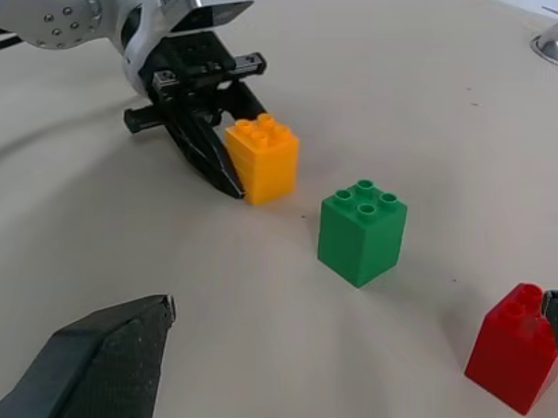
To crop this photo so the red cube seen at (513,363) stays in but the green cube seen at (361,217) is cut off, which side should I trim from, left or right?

left

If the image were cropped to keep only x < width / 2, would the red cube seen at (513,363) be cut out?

yes

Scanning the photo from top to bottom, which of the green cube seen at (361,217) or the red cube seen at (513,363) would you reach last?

the red cube

